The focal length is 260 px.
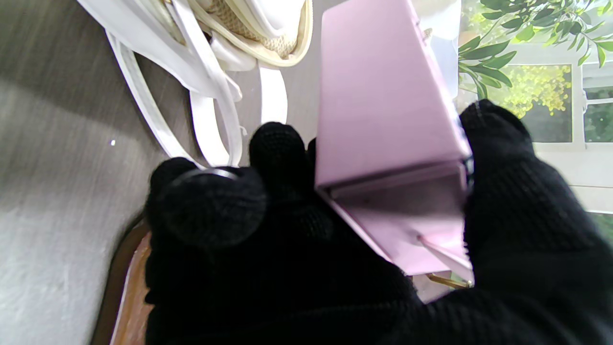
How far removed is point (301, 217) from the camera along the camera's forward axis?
0.070 metres

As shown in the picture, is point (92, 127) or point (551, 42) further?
point (551, 42)

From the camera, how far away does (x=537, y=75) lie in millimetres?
568

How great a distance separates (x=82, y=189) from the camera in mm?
144

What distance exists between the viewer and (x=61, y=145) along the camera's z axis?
0.133m

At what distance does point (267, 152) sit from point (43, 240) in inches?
5.42

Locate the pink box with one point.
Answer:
[383,120]

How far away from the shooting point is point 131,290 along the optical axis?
0.161 meters

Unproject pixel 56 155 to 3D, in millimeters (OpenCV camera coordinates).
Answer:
(-131, -7, 132)

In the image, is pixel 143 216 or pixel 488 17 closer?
pixel 143 216

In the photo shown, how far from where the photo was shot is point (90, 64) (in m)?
0.142

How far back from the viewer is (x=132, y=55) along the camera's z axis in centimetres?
16.0

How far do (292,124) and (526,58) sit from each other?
1.920ft

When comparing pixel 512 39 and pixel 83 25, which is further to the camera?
pixel 512 39

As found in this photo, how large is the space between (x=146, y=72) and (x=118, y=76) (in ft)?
0.063

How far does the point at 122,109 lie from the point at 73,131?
0.094 ft

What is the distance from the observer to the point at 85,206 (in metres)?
0.145

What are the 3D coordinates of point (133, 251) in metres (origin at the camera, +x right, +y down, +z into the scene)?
(-0.113, 0.052, 0.163)
